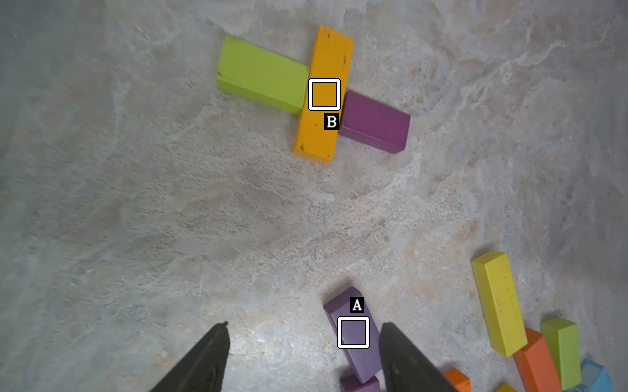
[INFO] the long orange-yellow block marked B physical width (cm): 2.9
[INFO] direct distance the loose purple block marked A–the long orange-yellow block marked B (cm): 16.5
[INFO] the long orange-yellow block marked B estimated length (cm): 9.2
